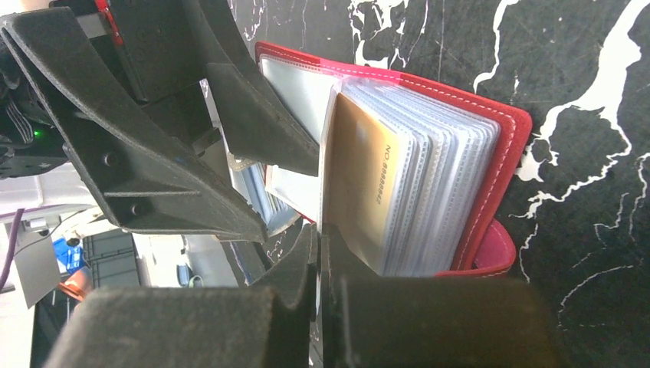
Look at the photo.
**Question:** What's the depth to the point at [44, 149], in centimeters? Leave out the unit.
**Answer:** 23.0

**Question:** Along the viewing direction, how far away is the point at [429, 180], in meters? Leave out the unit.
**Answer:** 0.109

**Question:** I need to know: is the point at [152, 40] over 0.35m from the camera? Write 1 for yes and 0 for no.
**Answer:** 0

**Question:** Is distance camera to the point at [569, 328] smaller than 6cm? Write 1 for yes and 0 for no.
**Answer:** 0

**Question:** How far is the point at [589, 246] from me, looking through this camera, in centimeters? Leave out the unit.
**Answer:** 10.2

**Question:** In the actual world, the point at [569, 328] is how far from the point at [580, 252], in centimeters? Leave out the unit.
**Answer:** 2.8

